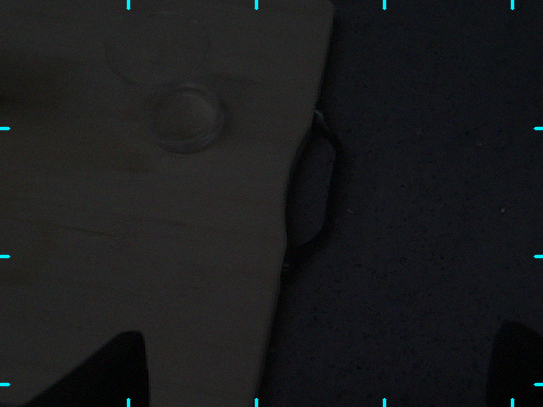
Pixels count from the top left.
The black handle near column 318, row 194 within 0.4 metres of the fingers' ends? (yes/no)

yes

